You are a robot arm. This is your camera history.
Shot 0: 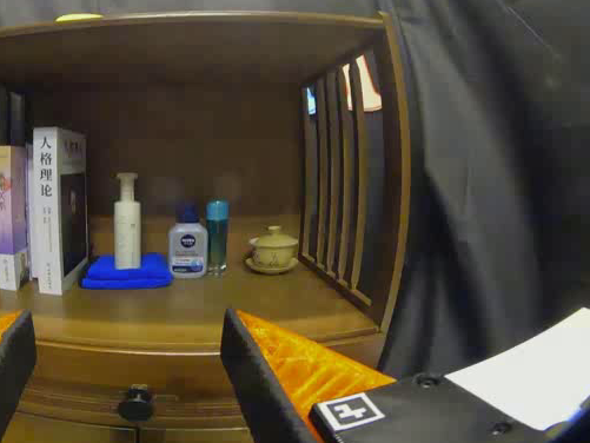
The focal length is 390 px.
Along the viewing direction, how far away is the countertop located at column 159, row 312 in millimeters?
Approx. 455mm.
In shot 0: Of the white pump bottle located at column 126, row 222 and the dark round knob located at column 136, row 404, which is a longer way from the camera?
The white pump bottle.
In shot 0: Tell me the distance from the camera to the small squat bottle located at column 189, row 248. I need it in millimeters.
Approx. 583mm.
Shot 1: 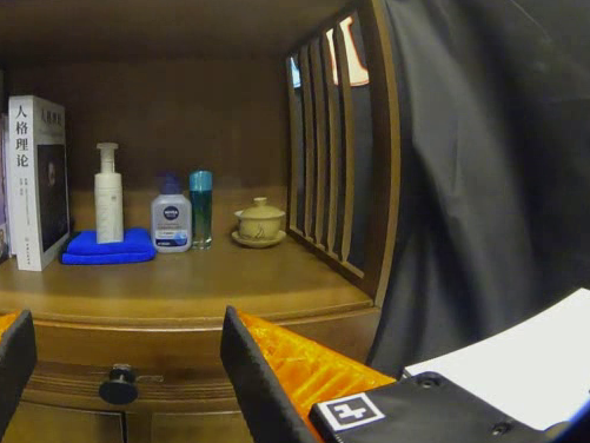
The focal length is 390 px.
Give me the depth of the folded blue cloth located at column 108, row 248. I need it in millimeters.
Approx. 492mm.
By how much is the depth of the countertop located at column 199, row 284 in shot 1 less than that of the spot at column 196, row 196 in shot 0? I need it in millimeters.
229mm.
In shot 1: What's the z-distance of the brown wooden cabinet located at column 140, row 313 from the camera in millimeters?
Approx. 364mm.
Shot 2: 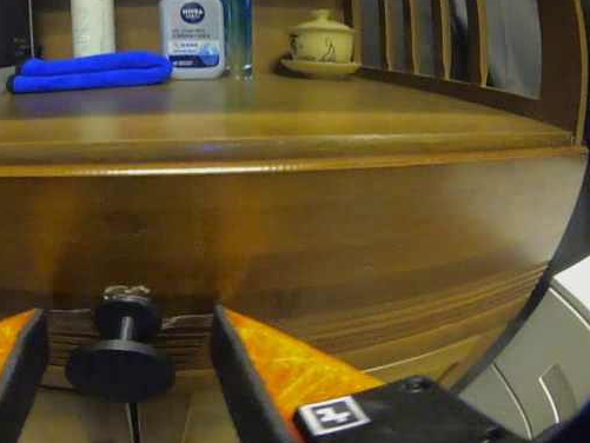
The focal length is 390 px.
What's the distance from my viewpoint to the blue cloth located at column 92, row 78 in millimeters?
Approx. 247mm.
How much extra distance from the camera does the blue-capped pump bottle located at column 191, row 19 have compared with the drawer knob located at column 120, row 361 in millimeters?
Approx. 179mm.
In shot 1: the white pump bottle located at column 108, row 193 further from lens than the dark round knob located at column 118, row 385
Yes.
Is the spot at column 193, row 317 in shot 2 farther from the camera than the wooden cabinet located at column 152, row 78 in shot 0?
No.
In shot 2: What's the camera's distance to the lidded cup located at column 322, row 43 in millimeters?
Approx. 349mm.
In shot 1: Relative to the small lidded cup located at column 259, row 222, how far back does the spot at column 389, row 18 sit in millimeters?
Approx. 670mm.
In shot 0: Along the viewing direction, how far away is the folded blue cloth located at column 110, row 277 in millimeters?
Approx. 509mm.
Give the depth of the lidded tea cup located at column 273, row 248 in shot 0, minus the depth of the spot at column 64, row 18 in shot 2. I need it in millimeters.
296mm.
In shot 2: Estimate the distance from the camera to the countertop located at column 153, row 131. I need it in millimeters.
Approx. 142mm.
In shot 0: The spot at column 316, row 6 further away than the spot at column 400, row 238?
Yes.
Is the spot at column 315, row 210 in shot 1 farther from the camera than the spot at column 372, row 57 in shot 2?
Yes.
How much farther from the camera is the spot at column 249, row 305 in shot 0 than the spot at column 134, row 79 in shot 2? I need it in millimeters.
242mm.
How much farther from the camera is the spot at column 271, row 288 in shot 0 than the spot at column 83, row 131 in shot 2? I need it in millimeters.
442mm.
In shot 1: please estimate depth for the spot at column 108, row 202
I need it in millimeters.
Approx. 528mm.
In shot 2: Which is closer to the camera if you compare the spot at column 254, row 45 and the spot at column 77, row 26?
The spot at column 77, row 26.
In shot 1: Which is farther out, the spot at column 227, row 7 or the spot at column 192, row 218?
The spot at column 192, row 218.
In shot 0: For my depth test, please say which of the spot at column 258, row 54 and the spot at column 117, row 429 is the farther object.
The spot at column 258, row 54.
